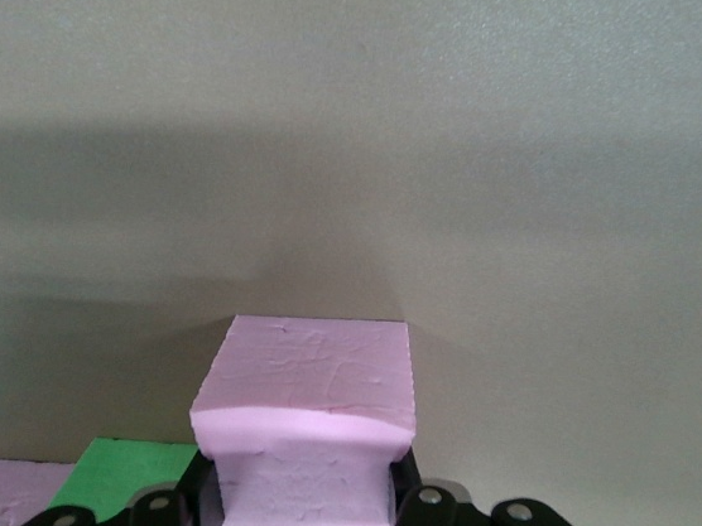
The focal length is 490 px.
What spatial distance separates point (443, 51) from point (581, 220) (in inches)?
2.90

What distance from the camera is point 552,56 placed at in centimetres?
15.3

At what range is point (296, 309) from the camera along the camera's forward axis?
17.9 centimetres

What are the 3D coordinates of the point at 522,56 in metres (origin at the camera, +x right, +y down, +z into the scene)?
(0.053, -0.064, 0.153)

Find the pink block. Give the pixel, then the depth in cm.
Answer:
(311, 438), 12.8 cm

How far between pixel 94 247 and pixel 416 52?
12.8cm

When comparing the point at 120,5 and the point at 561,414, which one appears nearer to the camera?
the point at 120,5

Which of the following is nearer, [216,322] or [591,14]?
[591,14]

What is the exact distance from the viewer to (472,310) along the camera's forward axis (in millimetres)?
180

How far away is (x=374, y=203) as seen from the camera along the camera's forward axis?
0.17m

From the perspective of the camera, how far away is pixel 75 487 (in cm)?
17.5

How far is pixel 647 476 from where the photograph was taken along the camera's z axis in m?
0.20

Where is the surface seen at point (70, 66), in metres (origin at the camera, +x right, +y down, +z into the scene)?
(-0.089, -0.062, 0.152)

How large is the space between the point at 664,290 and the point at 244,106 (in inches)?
6.33

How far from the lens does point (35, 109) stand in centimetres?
15.6

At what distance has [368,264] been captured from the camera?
174 mm

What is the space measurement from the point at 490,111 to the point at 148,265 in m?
0.13

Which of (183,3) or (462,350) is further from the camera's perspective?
(462,350)
